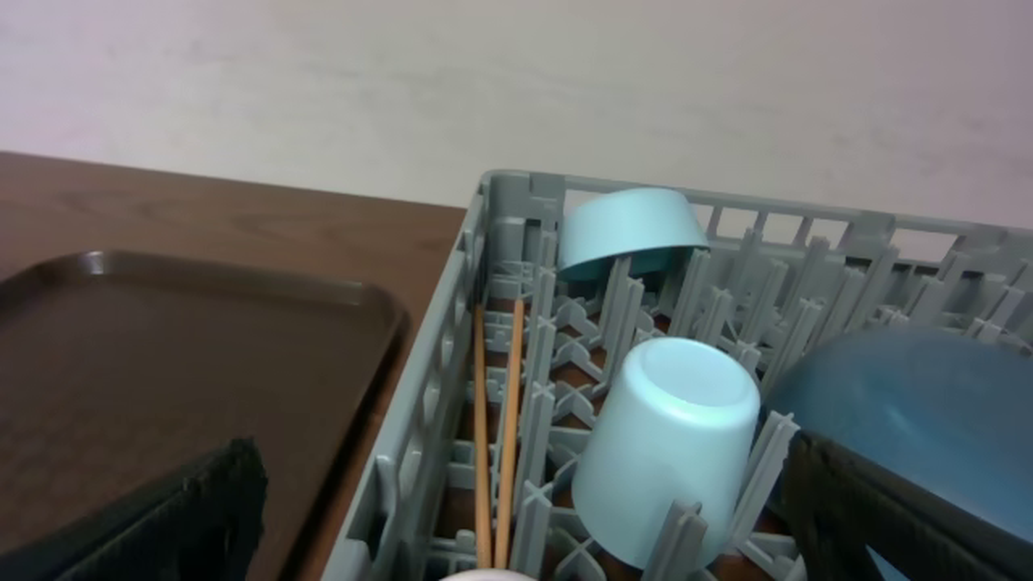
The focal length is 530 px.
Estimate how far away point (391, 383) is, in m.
0.356
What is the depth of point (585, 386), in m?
0.344
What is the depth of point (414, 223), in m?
0.578
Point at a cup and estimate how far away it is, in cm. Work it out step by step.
Location: (665, 454)
Edge pixels: (591, 435), (743, 474)
Apparent size = √((743 − 591)² + (474 − 435)²) = 157 px
Actual size ≈ 6.4 cm
Depth = focal length × actual size ÷ apparent size = 530 × 6.4 ÷ 157 = 21.6 cm
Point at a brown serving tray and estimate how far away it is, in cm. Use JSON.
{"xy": [170, 354], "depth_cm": 35.7}
